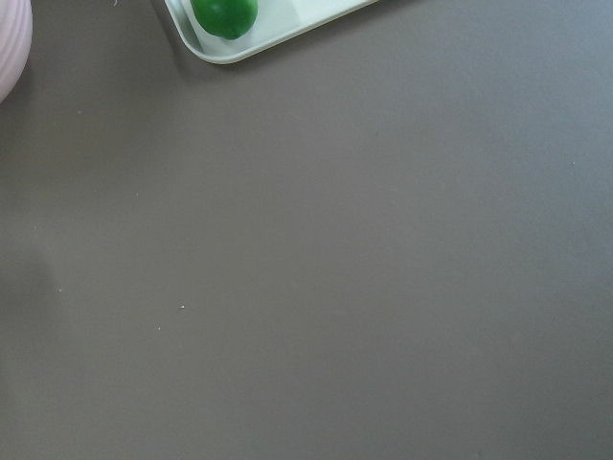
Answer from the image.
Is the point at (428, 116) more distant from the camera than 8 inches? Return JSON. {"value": true}
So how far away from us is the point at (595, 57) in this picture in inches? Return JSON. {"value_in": 14.0}
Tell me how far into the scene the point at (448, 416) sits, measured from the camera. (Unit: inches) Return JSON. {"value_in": 12.4}
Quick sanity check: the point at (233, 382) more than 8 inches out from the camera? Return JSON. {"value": true}
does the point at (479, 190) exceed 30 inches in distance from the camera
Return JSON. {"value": false}
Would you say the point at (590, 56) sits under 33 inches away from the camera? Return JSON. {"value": true}
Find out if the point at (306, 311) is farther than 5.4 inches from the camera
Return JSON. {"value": true}
